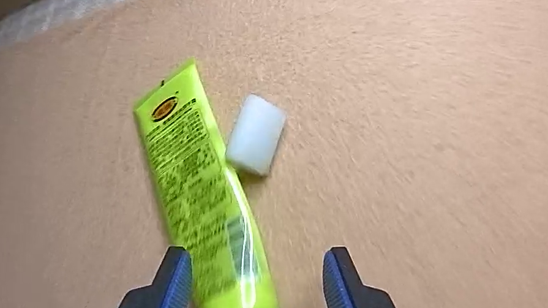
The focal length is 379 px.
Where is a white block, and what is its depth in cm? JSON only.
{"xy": [255, 134], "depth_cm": 16.1}
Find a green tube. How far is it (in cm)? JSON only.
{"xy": [208, 213], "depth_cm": 15.3}
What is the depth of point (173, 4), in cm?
22.5
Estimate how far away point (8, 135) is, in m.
0.26
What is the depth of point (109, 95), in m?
0.22
